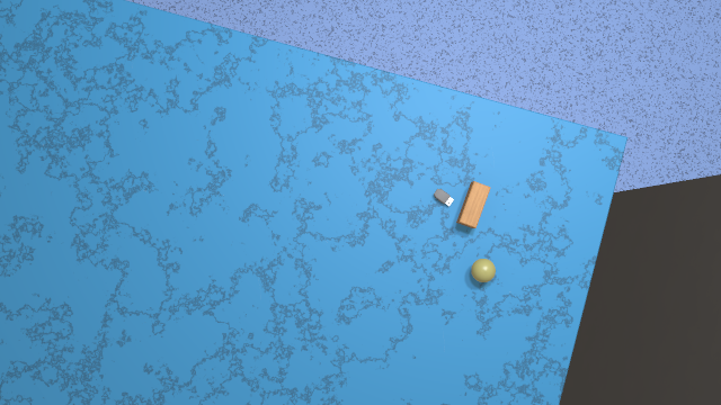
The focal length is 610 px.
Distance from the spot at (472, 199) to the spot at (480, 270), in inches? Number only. 4.6
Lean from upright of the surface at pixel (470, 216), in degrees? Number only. 90
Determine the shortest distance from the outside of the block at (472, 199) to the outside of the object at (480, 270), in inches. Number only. 2.0
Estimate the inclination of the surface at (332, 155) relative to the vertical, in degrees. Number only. 90
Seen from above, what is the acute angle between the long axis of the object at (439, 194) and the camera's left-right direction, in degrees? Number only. 37
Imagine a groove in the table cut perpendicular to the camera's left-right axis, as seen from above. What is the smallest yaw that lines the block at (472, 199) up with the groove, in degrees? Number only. 25
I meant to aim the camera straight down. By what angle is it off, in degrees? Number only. 3
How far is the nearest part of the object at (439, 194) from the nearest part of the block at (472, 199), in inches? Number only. 0.7
